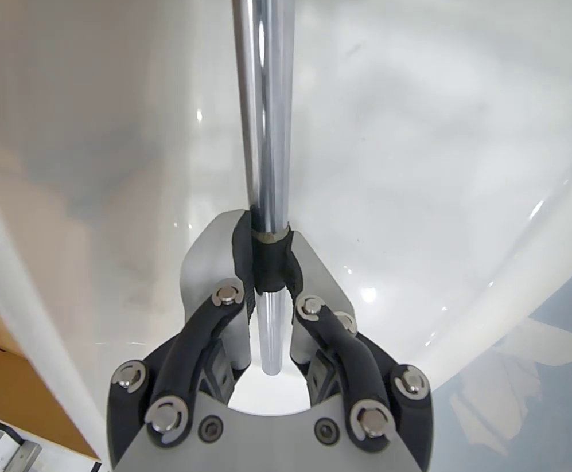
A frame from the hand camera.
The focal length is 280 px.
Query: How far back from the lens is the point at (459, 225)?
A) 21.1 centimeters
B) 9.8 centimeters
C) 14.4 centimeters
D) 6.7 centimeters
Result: C
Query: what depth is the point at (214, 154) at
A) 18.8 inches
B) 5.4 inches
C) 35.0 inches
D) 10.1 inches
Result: B
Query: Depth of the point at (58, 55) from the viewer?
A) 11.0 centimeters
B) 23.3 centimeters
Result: A
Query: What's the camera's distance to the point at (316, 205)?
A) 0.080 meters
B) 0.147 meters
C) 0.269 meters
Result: B
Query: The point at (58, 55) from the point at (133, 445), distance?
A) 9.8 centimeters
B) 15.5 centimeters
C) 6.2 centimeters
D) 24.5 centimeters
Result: B
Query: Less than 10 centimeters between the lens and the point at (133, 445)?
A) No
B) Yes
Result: B
